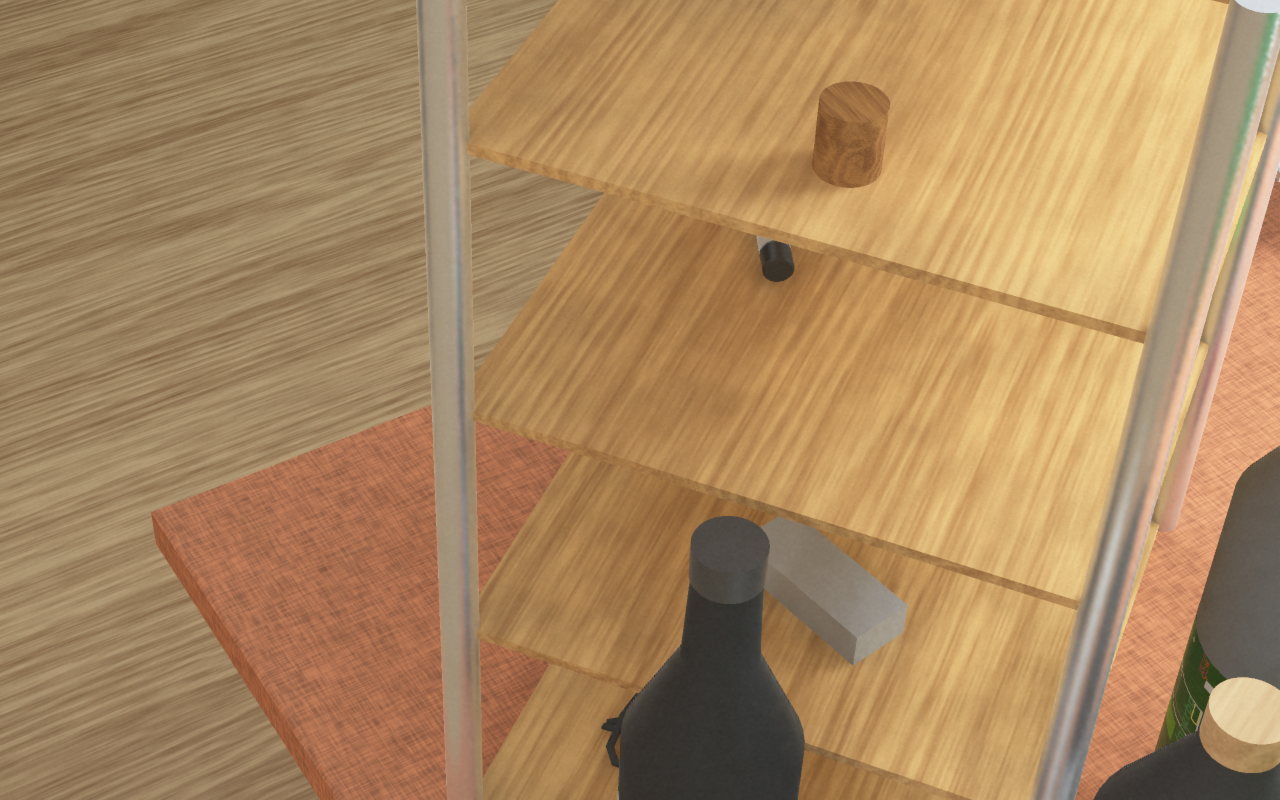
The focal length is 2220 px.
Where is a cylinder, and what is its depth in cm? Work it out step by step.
Pixel: (850, 134)
Opposite edges: (844, 187), (857, 82)
Size in pixels = √((857 - 844)² + (187 - 82)²) = 106 px
True size ≈ 3.9 cm
Depth = focal length · true size / size in pixels = 2220 · 3.9 / 106 = 81.7 cm
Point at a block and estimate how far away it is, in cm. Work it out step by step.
Pixel: (830, 591)
Opposite edges: (799, 617), (850, 558)
Size in pixels = √((850 - 799)² + (617 - 558)²) = 78 px
True size ≈ 3.6 cm
Depth = focal length · true size / size in pixels = 2220 · 3.6 / 78 = 102.5 cm
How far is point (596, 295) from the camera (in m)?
0.979
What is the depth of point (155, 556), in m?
2.126
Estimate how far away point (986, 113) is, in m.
0.855
